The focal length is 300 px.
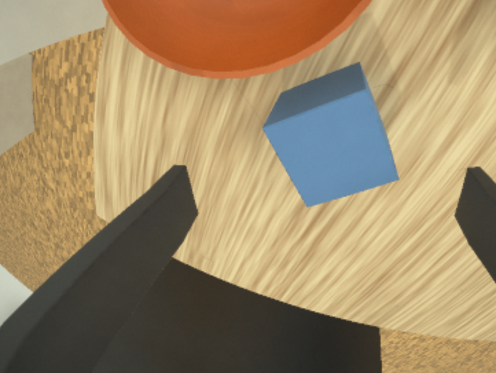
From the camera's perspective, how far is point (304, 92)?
0.134 metres

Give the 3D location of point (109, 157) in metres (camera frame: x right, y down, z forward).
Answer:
(-0.113, -0.019, 0.227)

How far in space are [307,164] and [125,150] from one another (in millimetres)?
149

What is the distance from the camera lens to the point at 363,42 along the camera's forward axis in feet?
0.420

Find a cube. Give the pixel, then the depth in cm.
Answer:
(331,136), 11.6 cm

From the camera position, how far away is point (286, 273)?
0.827 feet

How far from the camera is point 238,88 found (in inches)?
6.40

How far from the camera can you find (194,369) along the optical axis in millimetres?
475

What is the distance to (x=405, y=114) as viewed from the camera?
0.144 metres

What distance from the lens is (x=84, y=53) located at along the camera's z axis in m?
1.023

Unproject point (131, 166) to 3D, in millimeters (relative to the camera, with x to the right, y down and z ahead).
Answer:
(-92, -12, 225)

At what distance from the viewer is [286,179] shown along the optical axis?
0.191m
